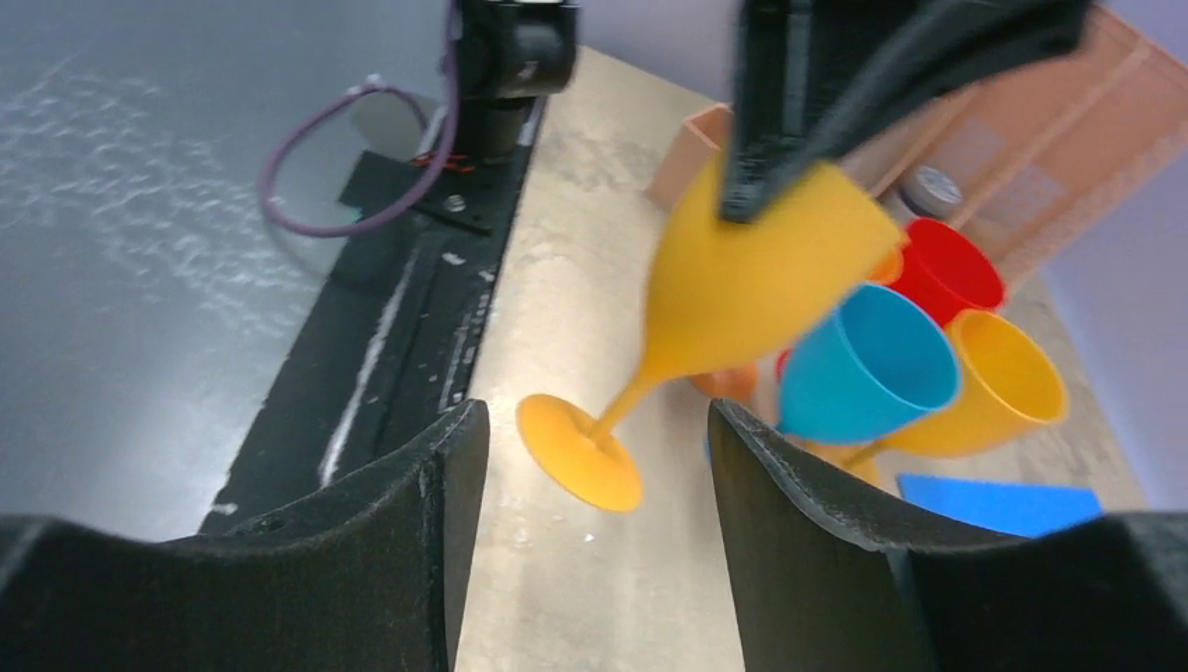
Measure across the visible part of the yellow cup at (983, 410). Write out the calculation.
Actual size ≈ 9.3 cm
Edges: (958, 456), (1026, 337)
Size in the image = √((1026 - 958)² + (456 - 337)²) = 137 px
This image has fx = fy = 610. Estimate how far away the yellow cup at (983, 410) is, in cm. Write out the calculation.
Distance from the camera = focal length × actual size / size in the image = 610 × 9.3 / 137 = 41.4 cm
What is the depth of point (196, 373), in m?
0.350
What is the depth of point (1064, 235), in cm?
60.4
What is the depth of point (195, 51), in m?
0.483
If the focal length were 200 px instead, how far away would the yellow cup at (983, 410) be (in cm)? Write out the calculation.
Distance from the camera = focal length × actual size / size in the image = 200 × 9.3 / 137 = 13.6 cm
